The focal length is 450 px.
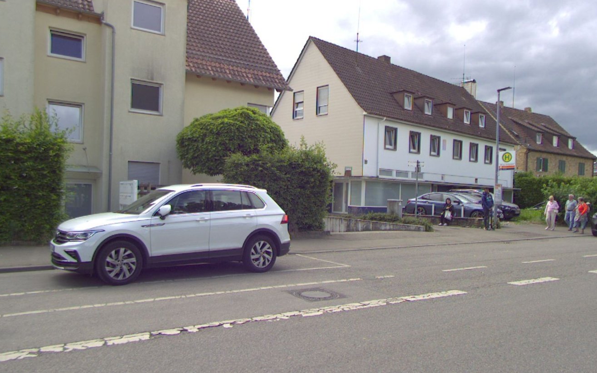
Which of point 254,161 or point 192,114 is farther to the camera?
point 192,114

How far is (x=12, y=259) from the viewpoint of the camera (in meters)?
8.10

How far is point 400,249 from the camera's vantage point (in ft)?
40.9

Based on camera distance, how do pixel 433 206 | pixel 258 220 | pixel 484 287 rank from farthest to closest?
pixel 433 206, pixel 258 220, pixel 484 287

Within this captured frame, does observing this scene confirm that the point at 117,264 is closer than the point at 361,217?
Yes

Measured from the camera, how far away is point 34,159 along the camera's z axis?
9.97 meters

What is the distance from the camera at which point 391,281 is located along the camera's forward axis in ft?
26.1

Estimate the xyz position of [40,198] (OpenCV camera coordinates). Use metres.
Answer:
(-6.08, 0.27, 10.08)

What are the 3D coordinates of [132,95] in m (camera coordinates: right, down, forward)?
(-5.87, -3.08, 15.43)

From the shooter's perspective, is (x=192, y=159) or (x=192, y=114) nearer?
(x=192, y=159)

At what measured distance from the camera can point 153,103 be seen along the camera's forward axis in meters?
15.9

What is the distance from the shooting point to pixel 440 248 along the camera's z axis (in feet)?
43.1

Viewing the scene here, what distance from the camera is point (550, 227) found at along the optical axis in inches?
860

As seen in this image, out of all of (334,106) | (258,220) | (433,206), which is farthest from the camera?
(334,106)

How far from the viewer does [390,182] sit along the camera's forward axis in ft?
95.5

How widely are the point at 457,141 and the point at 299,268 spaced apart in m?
30.0

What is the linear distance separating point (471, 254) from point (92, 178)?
41.1ft

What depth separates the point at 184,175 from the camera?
17.5 metres

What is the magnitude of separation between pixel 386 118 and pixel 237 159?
18.2 m

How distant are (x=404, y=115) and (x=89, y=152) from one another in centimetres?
2098

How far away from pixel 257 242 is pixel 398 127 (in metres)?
23.5

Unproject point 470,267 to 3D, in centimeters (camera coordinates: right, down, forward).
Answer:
(360, 164, 969)

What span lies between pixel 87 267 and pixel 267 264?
335 centimetres
